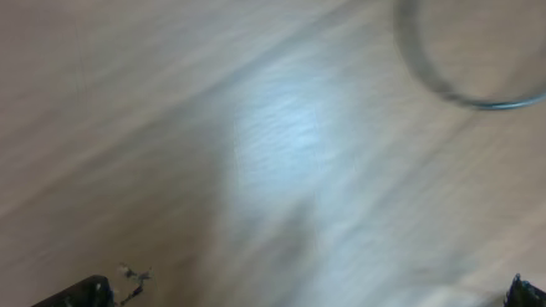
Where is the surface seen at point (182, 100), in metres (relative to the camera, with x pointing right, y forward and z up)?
(-0.060, 0.281, 0.036)

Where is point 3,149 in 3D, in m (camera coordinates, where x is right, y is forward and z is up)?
(-0.170, 0.273, 0.002)

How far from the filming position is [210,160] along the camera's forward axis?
0.279m

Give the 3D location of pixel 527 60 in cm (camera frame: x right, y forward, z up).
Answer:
(20.0, 29.8, 7.4)

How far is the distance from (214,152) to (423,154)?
0.150m

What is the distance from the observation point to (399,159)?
28.7 centimetres

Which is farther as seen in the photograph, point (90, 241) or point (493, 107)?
point (493, 107)

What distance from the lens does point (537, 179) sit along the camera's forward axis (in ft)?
0.960

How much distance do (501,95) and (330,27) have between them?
142 millimetres

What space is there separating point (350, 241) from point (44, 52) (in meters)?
0.239

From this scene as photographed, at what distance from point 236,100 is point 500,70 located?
20.2 centimetres

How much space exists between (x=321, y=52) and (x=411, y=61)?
0.068 meters

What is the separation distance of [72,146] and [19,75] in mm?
56

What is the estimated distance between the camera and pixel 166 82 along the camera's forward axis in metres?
0.281

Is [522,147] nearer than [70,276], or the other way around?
[70,276]

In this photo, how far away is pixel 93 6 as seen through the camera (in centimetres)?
28.1

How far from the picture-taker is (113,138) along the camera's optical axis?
27.7cm

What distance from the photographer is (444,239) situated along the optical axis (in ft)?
0.937

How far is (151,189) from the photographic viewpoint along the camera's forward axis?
0.906 ft

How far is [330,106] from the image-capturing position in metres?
0.286
